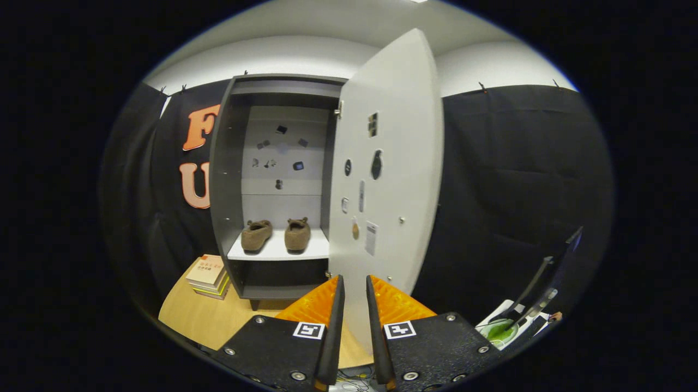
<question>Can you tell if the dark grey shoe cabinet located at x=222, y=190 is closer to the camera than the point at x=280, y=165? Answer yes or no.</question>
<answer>Yes.</answer>
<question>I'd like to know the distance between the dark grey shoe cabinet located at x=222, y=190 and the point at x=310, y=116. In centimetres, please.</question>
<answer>51.6 cm.</answer>
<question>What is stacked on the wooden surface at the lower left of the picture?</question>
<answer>A stack of books</answer>
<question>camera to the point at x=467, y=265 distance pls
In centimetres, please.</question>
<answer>82.6 cm.</answer>
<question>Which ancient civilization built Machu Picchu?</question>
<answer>Machu Picchu was built by the Inca in the 15th century.</answer>
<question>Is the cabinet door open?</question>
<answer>Yes, it's open.</answer>
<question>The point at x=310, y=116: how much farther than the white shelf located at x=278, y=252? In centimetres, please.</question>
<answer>18.9 cm.</answer>
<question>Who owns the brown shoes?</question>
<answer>I can't tell from the photo who owns them.</answer>
